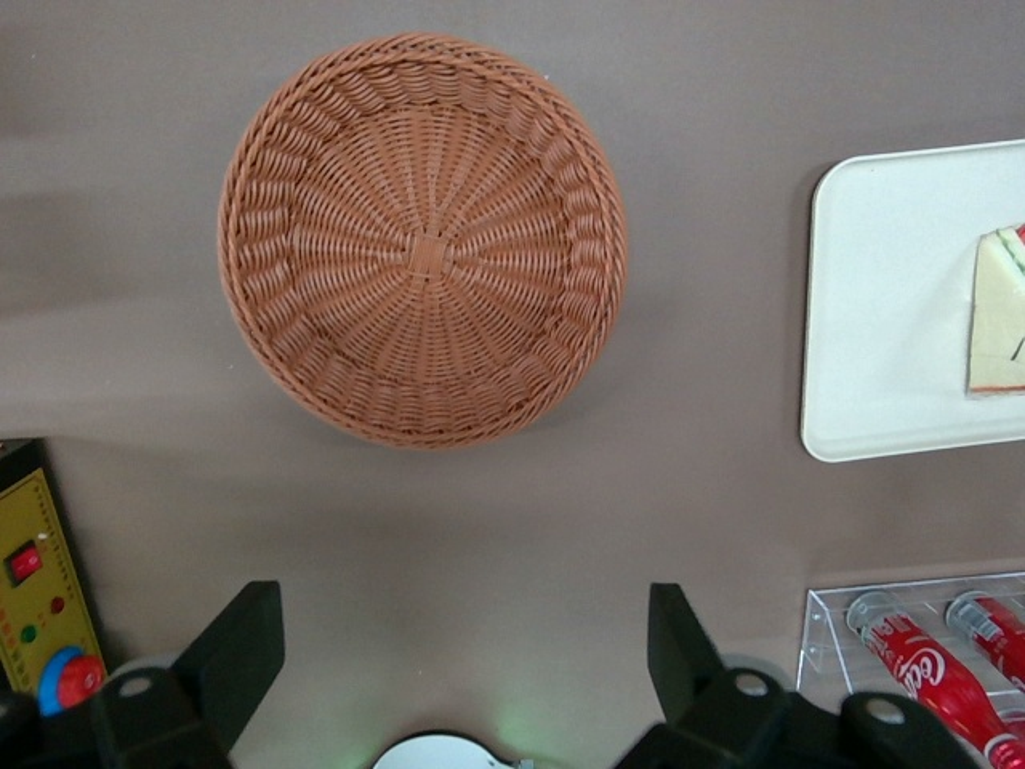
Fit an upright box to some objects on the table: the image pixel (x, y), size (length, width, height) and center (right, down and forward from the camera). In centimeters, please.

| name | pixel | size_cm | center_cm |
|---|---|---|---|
| brown wicker basket | [423, 239] | [28.1, 27.8, 6.1] | [-6.4, -9.7, 47.1] |

